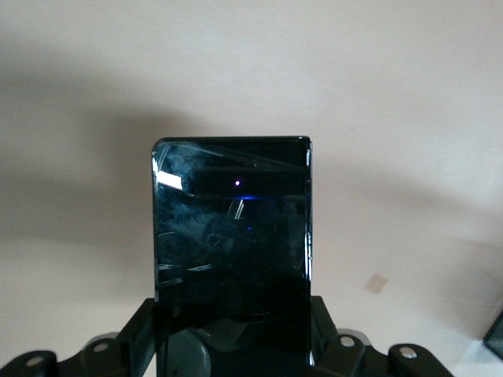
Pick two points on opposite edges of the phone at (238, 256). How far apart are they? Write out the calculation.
Actual size: about 7.0 cm
Opposite edges: (155, 258), (311, 256)
Size in pixels = sqrt((311 - 155)^2 + (258 - 256)^2) = 156 px
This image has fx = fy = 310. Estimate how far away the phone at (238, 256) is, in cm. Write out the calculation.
Depth = focal length * actual size / size in pixels = 310 * 7.0 / 156 = 13.9 cm
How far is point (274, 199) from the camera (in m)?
0.134
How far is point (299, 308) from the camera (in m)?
0.136
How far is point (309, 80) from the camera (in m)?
0.250
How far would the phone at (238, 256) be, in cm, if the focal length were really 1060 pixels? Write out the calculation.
Depth = focal length * actual size / size in pixels = 1060 * 7.0 / 156 = 47.6 cm
